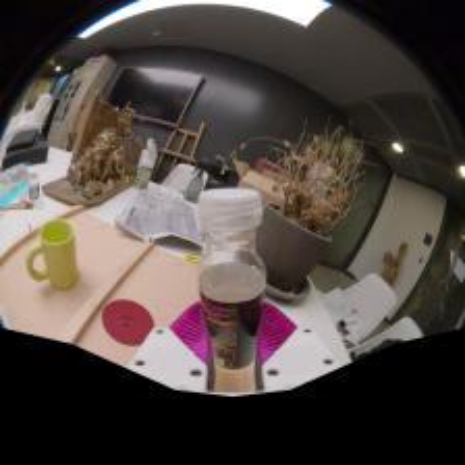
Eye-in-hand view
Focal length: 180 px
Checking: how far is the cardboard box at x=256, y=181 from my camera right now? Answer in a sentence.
I'd estimate 0.781 m.
